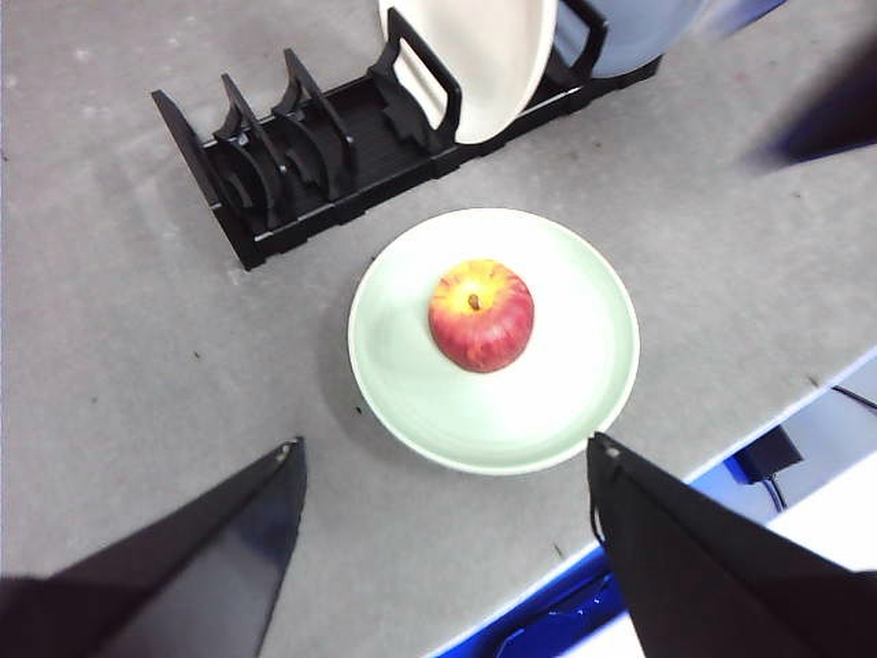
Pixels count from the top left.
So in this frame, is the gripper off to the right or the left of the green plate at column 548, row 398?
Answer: Left
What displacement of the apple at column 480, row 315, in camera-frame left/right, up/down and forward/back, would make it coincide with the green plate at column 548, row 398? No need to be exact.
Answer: Right: 5 centimetres; down: 6 centimetres; forward: 4 centimetres
